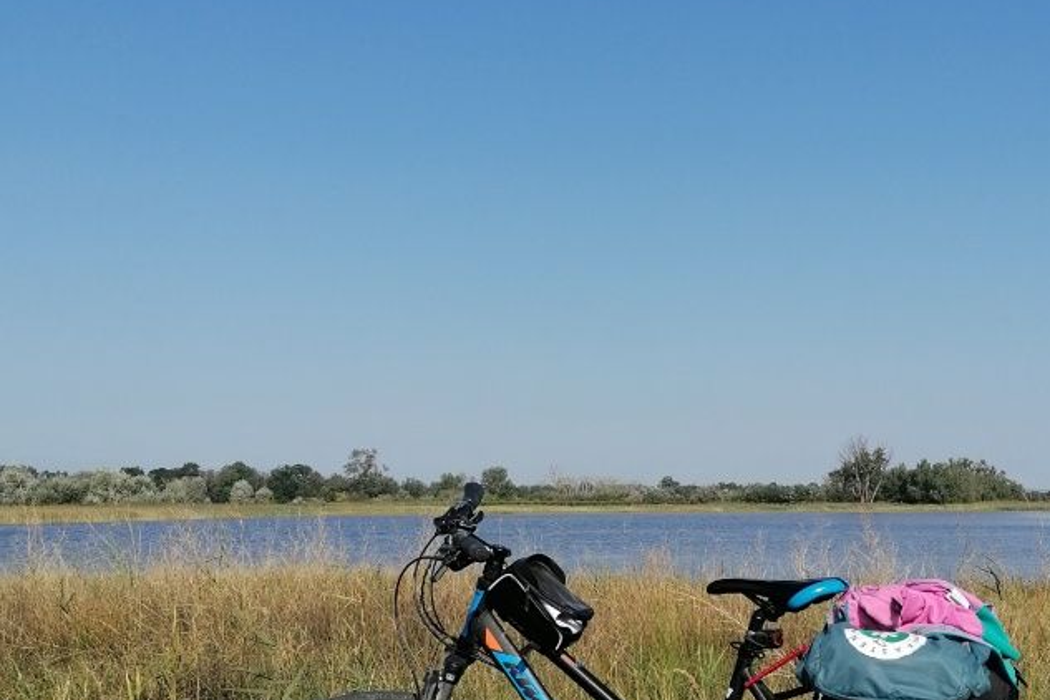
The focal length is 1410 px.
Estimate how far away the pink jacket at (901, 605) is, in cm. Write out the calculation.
Edges: (839, 600), (978, 611)
Physical size: about 35.2 cm
Size in pixels = sqrt((978 - 839)^2 + (611 - 600)^2) = 139 px
Distance = focal length * physical size / size in pixels = 1410 * 35.2 / 139 = 357.1 cm
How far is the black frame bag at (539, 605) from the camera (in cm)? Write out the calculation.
Edges: (503, 569), (582, 636)
Physical size: about 29.9 cm
Size in pixels = sqrt((582 - 503)^2 + (636 - 569)^2) = 104 px
Distance = focal length * physical size / size in pixels = 1410 * 29.9 / 104 = 405.4 cm
